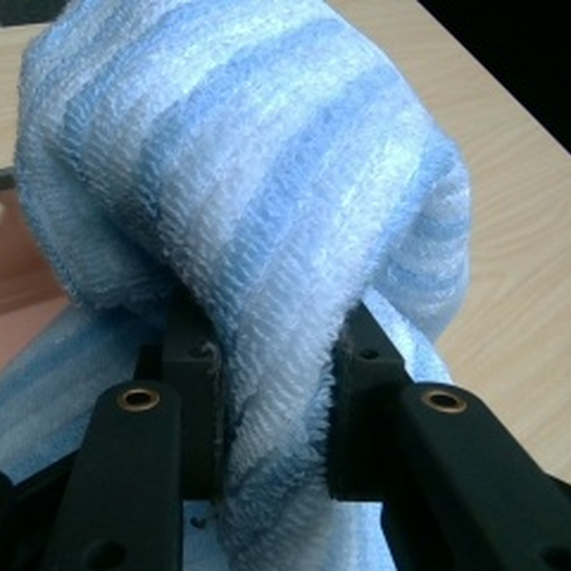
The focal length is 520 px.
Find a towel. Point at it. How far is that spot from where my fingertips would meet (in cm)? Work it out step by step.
Where the fingertips would meet: at (261, 315), depth ≈ 11.2 cm
Towel: at (258, 203), depth ≈ 8.4 cm
Forward = object depth − fingertip depth = 8.4 − 11.2 = -2.8 cm
Right of the fingertips ≈ -0.3 cm
Down from the fingertips ≈ -2.0 cm
Distance = √(forward² + right² + down²) = √((-2.8)² + (-0.3)² + (-2.0)²) = 3.5 cm
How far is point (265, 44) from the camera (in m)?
0.094
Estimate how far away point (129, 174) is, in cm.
8.8
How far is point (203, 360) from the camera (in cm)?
7.8
